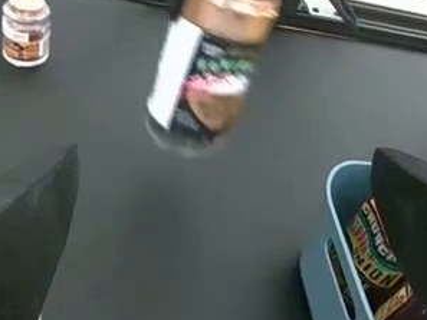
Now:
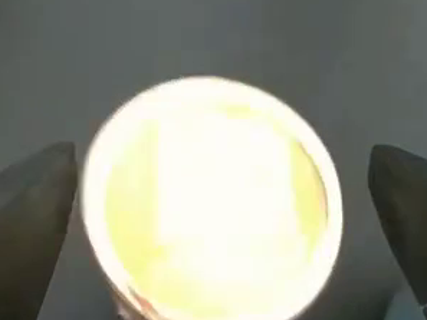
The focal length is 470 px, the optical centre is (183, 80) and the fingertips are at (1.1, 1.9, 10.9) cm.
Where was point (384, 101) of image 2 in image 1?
[296, 143]
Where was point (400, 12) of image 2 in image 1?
[305, 100]
